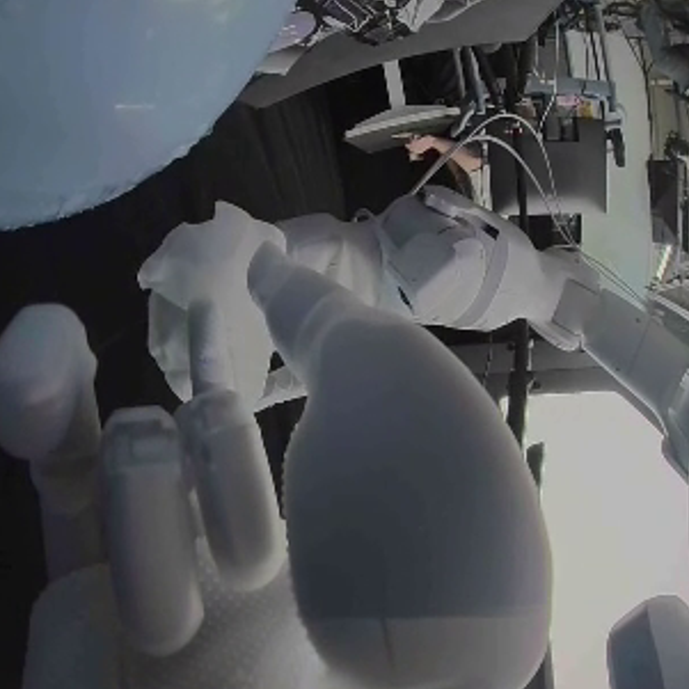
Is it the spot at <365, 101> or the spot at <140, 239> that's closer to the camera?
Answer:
The spot at <140, 239> is closer.
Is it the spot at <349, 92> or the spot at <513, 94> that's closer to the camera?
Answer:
The spot at <513, 94> is closer.
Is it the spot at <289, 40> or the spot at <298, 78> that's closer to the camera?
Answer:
The spot at <289, 40> is closer.
